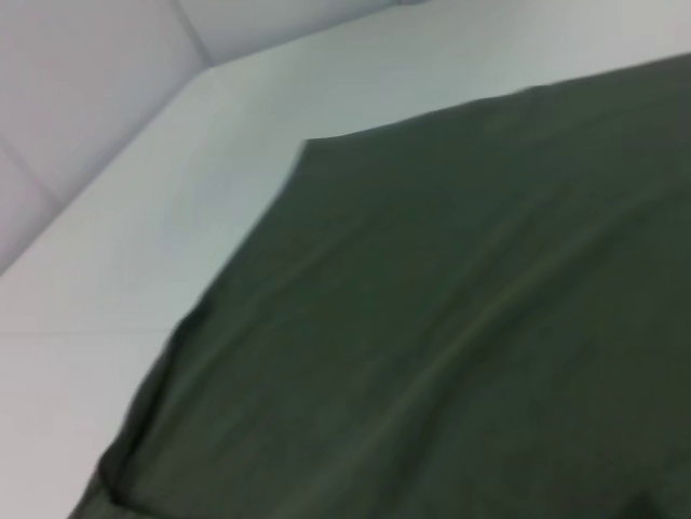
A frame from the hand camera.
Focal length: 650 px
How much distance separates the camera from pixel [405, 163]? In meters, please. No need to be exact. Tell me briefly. Around 0.58 m.
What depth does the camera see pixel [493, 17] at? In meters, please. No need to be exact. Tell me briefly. That's 0.73 m.
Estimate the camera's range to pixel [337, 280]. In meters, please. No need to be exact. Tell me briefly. Around 0.49 m.
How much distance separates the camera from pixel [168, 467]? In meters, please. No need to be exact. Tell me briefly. Roughly 0.42 m from the viewpoint.
